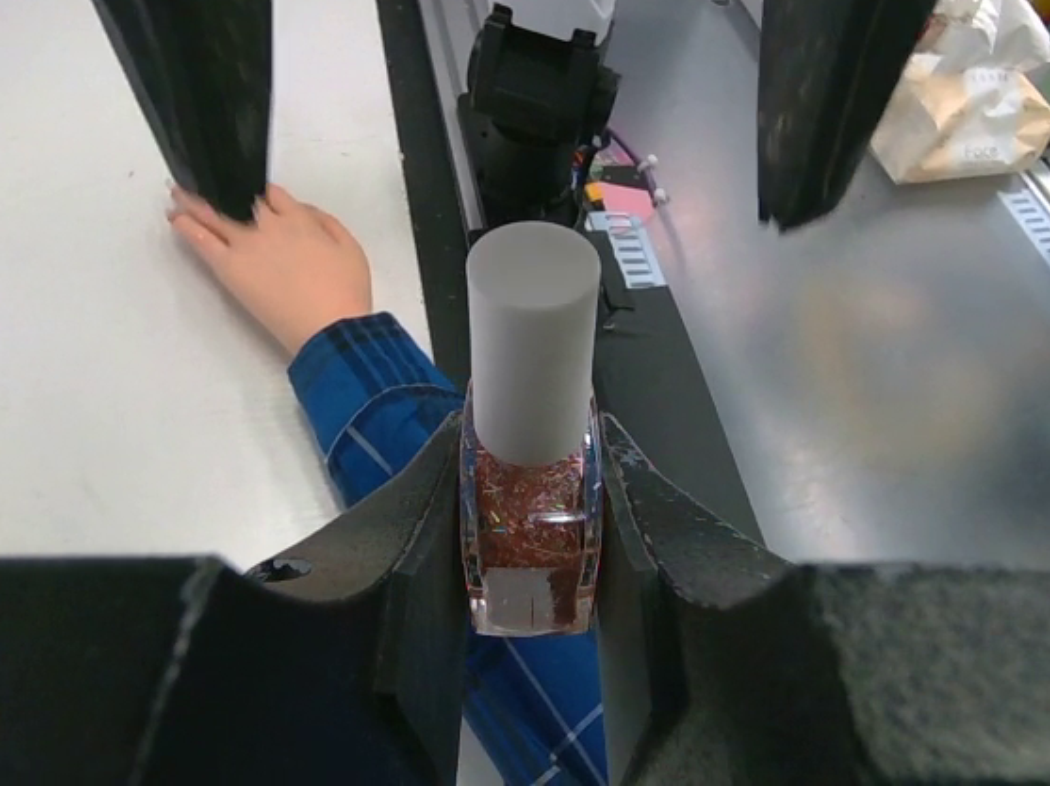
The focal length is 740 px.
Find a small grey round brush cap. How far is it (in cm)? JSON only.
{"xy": [530, 272], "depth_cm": 8.8}
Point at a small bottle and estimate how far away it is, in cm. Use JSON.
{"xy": [530, 436], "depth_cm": 10.3}
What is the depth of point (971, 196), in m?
0.626
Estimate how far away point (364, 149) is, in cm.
54.1
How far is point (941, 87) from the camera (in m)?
0.584
